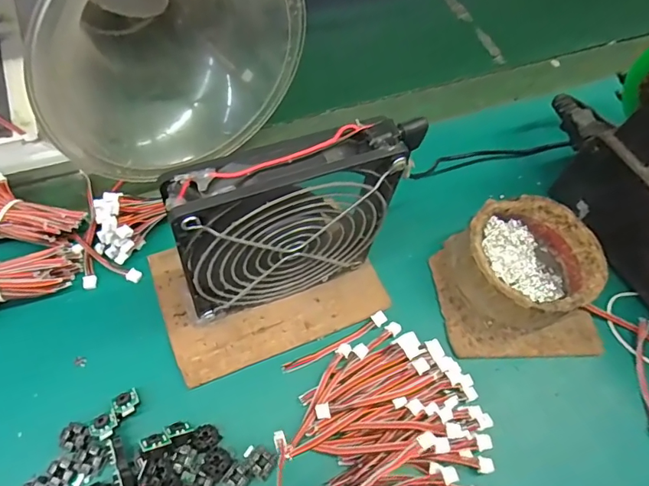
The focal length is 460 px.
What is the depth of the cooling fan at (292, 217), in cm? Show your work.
Edge pixels: (162, 202), (428, 126)
Actual size ≈ 15.7 cm
Size in the image = sqrt((428 - 162)^2 + (202 - 126)^2) = 277 px
Depth = focal length * actual size / size in the image = 460 * 15.7 / 277 = 26.1 cm
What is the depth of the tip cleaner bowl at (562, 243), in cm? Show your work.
Edge pixels: (470, 253), (603, 253)
Actual size ≈ 9.0 cm
Size in the image = 603 - 470 = 133 px
Depth = focal length * actual size / size in the image = 460 * 9.0 / 133 = 31.1 cm
